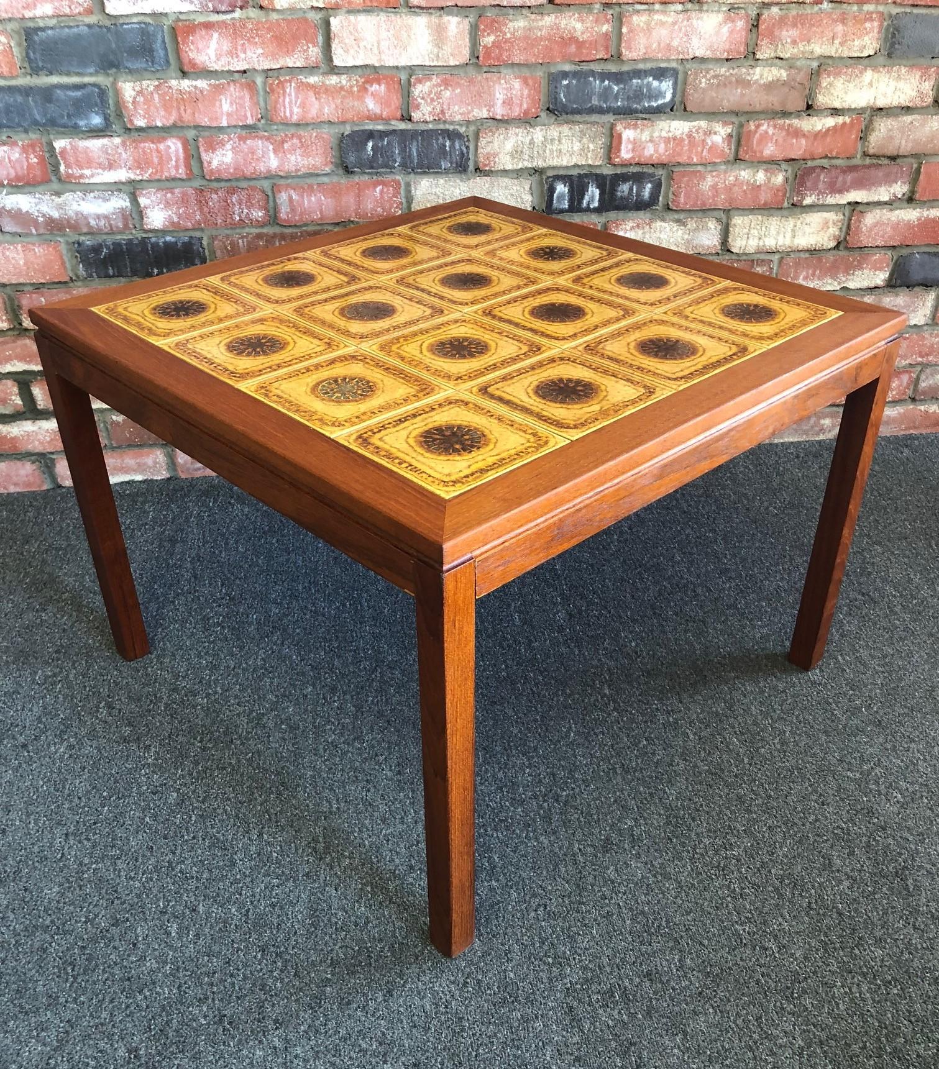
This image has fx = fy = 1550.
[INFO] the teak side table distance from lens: 1.63 meters.
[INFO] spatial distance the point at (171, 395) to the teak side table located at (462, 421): 0.33 meters.
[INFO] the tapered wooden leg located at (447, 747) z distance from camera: 1.60 meters.
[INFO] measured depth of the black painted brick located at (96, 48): 2.19 meters.
